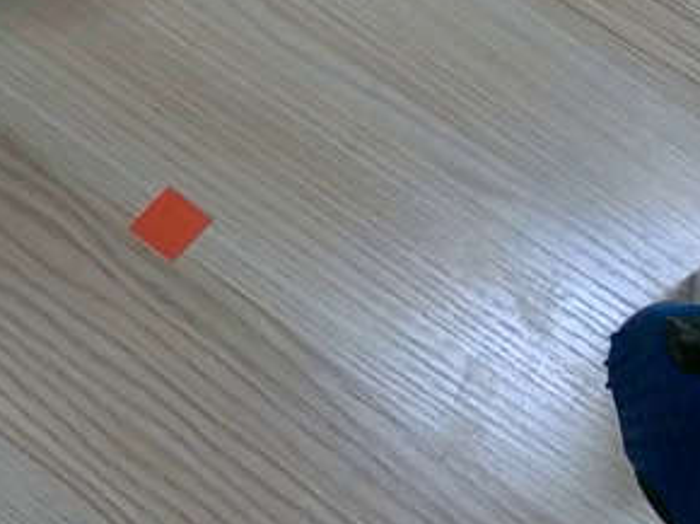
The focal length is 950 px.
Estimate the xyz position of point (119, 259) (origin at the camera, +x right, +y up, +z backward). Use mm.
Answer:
(-75, 1, -304)

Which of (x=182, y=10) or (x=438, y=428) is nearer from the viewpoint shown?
(x=438, y=428)

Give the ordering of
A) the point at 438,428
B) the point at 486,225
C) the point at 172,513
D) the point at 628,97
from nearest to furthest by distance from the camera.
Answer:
the point at 172,513, the point at 438,428, the point at 486,225, the point at 628,97

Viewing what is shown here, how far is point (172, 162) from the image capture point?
12.57 inches

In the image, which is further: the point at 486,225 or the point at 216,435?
the point at 486,225

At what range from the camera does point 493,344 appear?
313 millimetres

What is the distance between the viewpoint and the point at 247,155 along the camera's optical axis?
32.4cm

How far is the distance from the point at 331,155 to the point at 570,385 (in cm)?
11.1

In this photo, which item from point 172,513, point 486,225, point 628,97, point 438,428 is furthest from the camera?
point 628,97

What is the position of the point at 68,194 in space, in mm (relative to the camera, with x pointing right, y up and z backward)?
(-93, 22, -310)

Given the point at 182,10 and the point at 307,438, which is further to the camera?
the point at 182,10

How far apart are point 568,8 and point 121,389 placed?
0.217m

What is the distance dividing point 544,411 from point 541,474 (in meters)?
0.021

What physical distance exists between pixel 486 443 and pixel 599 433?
0.126 feet

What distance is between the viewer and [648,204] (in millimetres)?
340

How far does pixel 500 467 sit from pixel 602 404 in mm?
41

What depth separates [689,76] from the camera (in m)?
0.361

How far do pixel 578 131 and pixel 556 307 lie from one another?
0.224ft

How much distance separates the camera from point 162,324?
0.299 m

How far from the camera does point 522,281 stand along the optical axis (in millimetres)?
322

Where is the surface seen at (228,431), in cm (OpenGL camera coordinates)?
(-3.8, -5.3, -29.0)

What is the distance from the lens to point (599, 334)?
32.0 cm

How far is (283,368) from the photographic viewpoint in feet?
0.984
